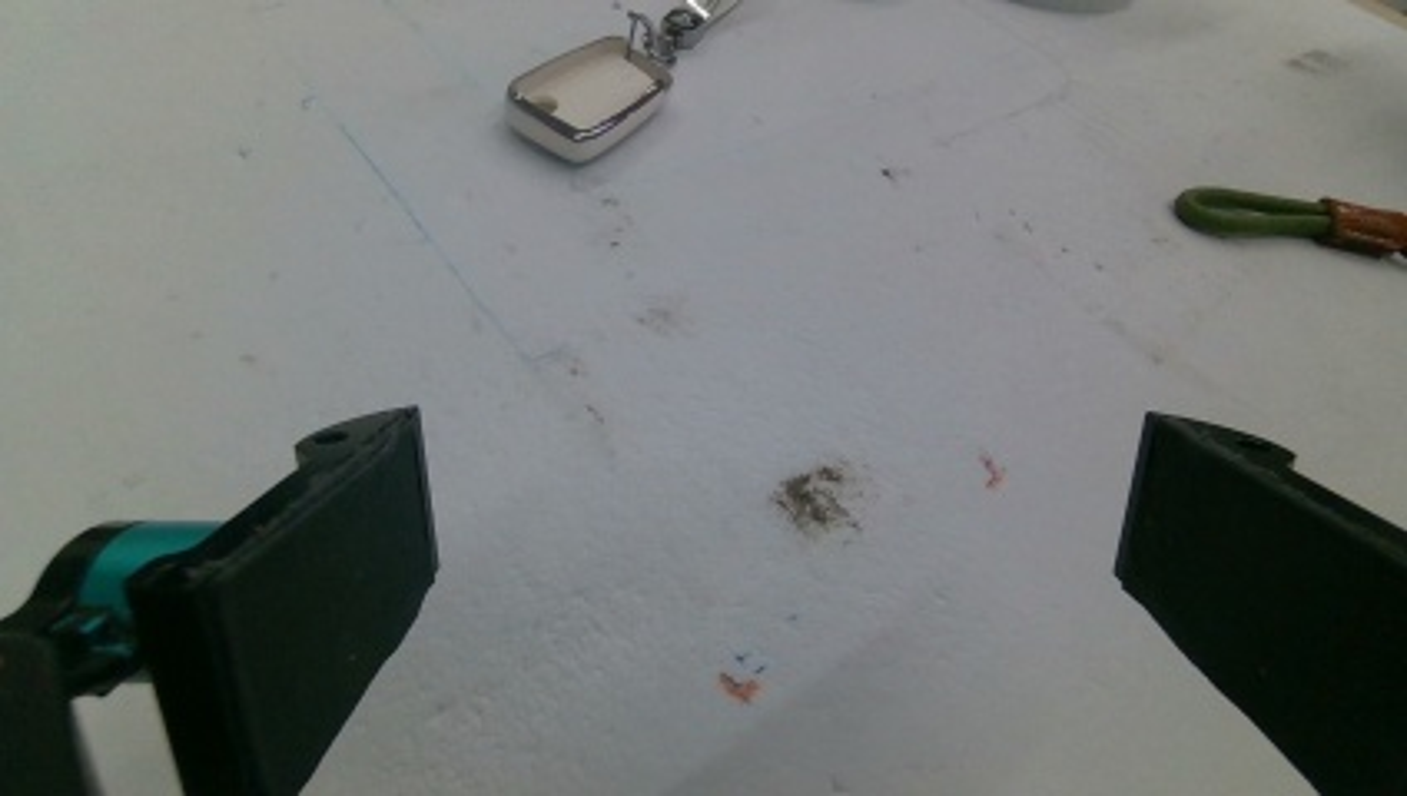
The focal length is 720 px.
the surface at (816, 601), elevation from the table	0mm
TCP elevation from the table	73mm
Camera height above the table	165mm
